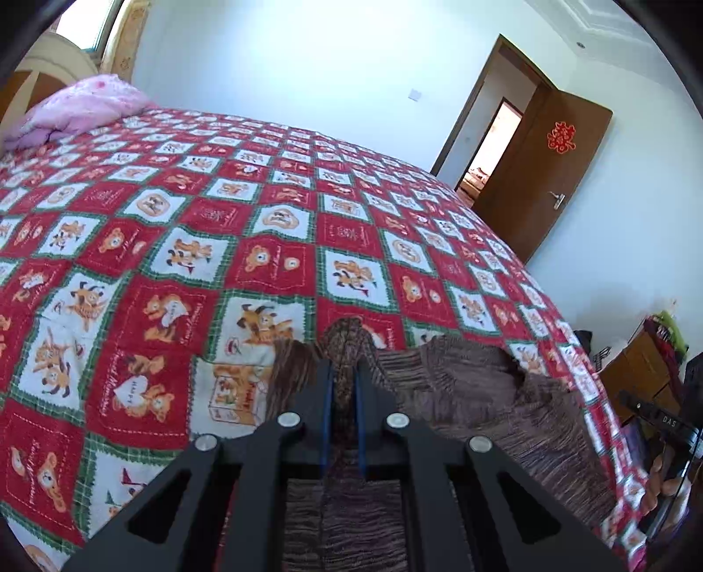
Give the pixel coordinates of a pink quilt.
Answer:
[84,110]

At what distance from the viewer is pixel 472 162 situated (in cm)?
353.4

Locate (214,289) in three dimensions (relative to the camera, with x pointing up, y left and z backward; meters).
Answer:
(0.010, 0.125, -0.238)

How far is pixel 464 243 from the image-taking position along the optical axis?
59.5 cm

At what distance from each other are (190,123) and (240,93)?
3.771 feet

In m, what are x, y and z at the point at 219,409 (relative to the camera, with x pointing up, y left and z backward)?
(-0.076, 0.086, -0.160)

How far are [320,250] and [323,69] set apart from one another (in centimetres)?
188.0

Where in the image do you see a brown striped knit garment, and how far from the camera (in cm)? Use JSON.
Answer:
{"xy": [462, 396], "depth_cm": 23.3}

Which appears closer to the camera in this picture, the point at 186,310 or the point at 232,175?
the point at 186,310

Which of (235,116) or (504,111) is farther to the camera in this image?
(504,111)

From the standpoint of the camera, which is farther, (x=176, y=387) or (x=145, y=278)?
(x=145, y=278)

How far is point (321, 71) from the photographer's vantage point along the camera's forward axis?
1.395 meters

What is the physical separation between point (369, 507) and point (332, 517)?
0.023 m

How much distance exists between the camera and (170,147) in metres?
0.462

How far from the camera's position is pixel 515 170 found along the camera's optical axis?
200.9 centimetres

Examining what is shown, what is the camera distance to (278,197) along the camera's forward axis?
41.1 centimetres

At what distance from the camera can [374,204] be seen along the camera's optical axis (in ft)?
1.752

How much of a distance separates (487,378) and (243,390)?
25.2cm

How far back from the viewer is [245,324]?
0.724ft

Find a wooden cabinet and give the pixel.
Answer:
(642, 374)

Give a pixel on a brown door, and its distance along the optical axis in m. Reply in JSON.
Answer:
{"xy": [541, 176], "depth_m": 1.724}
